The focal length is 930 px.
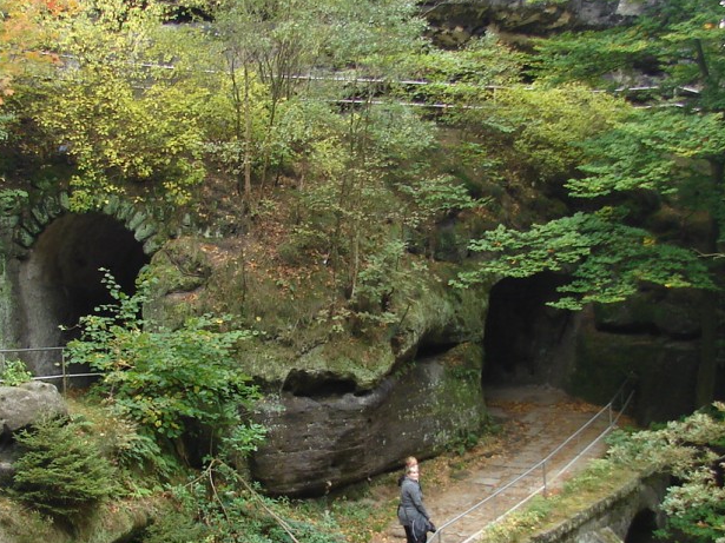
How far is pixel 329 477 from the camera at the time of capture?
46.7 feet

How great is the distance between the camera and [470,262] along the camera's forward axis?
18.5 m

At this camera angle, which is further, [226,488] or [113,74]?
[113,74]

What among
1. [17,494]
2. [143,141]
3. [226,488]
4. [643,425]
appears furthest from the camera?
[643,425]

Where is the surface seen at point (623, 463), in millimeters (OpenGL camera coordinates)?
(4456, -3302, -15741)

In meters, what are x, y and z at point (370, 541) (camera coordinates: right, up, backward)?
(0.12, -3.93, -13.26)

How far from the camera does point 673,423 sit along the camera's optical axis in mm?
13867

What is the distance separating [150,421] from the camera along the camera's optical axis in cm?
1189

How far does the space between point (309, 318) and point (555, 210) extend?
820 centimetres

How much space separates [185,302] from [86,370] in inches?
113

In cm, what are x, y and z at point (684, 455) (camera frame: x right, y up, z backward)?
(472, -271, -1350)

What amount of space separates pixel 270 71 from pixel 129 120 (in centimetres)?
240

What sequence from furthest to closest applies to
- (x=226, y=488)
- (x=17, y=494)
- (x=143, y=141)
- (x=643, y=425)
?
1. (x=643, y=425)
2. (x=143, y=141)
3. (x=226, y=488)
4. (x=17, y=494)

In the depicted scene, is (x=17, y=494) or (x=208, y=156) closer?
(x=17, y=494)

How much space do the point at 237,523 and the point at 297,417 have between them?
2331 millimetres

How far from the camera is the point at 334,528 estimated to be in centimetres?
1318

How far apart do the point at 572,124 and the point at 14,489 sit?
42.3 feet

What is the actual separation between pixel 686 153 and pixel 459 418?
20.2 ft

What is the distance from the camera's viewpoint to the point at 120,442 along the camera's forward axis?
11.1 metres

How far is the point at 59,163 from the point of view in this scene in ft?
50.7

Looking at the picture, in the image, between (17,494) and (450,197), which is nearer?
(17,494)

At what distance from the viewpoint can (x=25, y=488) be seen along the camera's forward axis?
9.55 meters

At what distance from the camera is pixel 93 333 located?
12408 mm
